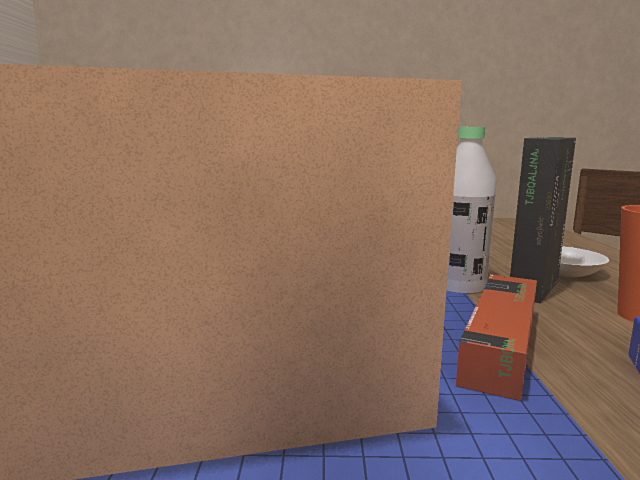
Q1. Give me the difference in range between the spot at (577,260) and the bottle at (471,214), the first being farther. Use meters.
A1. 0.136

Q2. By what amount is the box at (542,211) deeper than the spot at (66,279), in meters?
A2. 0.292

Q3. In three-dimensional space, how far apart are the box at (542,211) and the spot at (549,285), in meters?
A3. 0.103

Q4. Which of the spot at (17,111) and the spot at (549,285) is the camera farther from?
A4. spot at (549,285)

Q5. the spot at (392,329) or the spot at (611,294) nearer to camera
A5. spot at (392,329)

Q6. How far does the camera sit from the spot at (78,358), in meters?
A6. 0.261

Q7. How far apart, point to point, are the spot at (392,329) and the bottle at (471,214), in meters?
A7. 0.309

